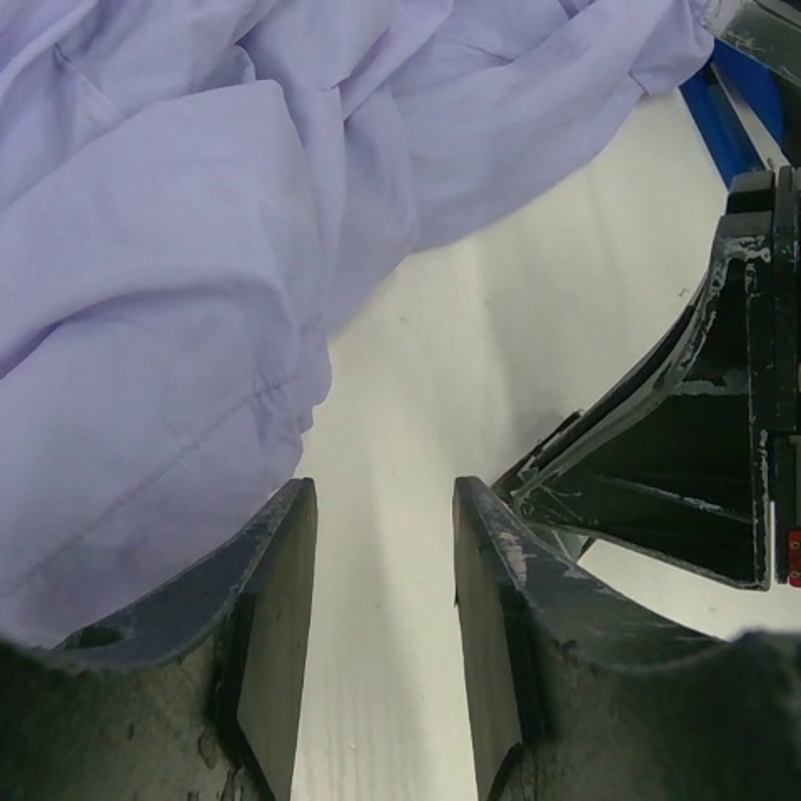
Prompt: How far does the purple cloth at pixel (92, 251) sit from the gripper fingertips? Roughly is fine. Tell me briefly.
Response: Distance is 0.09 m.

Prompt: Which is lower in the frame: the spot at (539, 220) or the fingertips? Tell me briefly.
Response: In the frame, the fingertips appear lower than the spot at (539, 220).

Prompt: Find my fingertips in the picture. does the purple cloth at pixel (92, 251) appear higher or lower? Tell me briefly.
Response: The purple cloth at pixel (92, 251) is higher in the picture.

